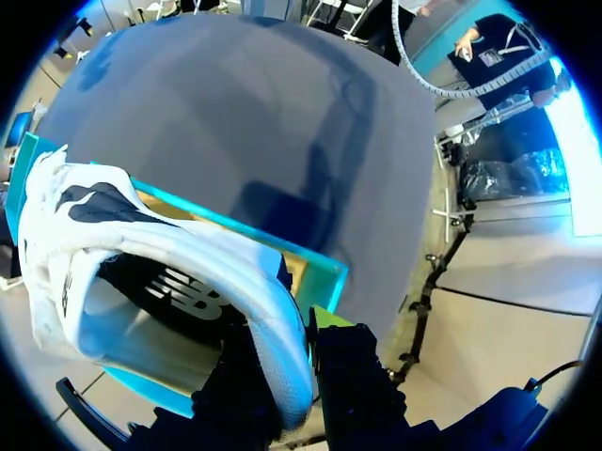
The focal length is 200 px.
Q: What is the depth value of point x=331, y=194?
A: Estimated at 13.9 inches.
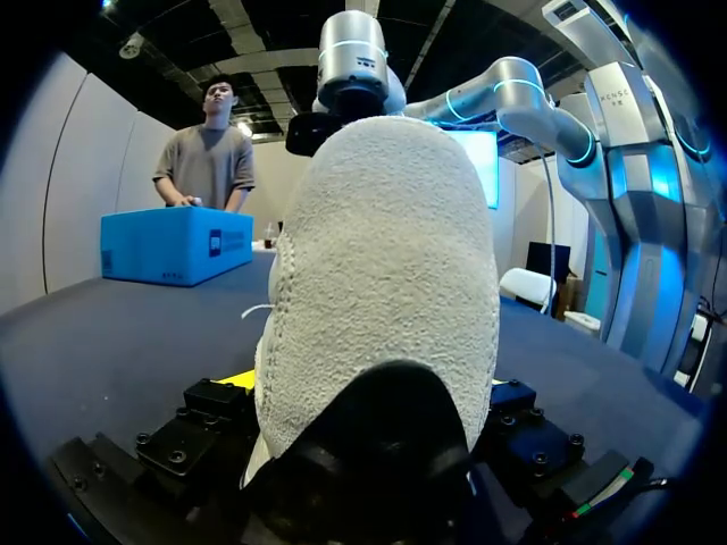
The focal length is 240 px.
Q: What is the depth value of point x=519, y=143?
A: Estimated at 115.2 inches.
